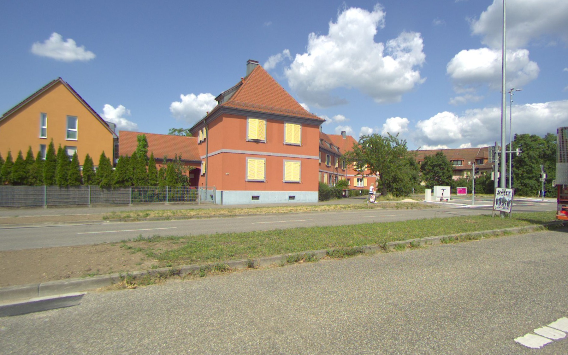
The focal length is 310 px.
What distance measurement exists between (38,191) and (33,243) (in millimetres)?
12526

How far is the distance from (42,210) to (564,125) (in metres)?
21.6

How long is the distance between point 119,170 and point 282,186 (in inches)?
429

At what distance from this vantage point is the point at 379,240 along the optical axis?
7.01m

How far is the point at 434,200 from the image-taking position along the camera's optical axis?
28536 mm

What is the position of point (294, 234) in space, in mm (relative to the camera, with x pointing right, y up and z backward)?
(269, -1364, -7714)

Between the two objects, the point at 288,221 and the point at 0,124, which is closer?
the point at 288,221

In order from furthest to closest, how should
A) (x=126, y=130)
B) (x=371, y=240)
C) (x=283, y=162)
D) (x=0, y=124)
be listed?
1. (x=0, y=124)
2. (x=126, y=130)
3. (x=283, y=162)
4. (x=371, y=240)

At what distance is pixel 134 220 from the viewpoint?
13.4 m

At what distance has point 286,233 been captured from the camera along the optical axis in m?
7.58

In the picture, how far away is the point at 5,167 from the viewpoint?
16.8 meters

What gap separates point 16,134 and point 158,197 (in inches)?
706

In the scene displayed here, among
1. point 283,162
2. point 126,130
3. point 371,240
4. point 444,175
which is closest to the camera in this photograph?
point 371,240

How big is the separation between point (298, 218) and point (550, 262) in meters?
8.70

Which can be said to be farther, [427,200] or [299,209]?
[427,200]

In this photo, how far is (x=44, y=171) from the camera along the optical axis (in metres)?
17.5

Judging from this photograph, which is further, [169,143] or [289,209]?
[169,143]

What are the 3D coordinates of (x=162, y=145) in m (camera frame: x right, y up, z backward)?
(-10.24, 2.57, -26.25)

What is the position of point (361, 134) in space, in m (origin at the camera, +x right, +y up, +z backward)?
(7.88, 4.22, -31.60)

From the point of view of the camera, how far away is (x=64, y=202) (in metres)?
18.0

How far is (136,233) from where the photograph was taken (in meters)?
9.06

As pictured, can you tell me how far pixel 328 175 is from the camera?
4601cm

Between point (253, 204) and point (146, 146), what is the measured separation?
11181mm
